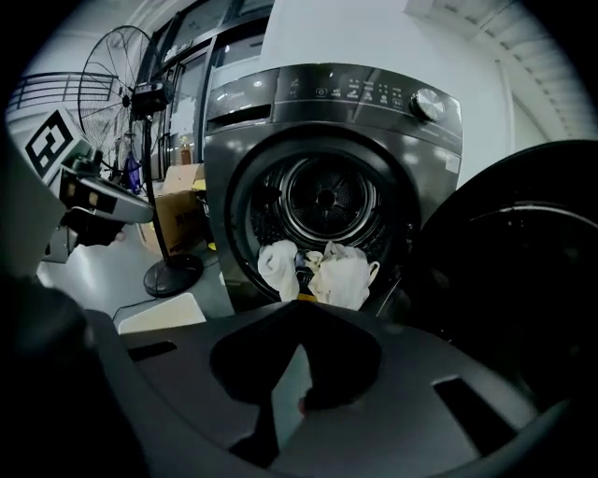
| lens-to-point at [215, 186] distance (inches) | 12.2 |
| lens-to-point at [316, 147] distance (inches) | 9.2 |
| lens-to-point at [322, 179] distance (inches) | 27.3 |
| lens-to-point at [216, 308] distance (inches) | 23.8 |
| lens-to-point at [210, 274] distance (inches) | 32.0 |
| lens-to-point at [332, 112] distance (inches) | 7.6 |
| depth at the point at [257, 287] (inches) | 15.9 |
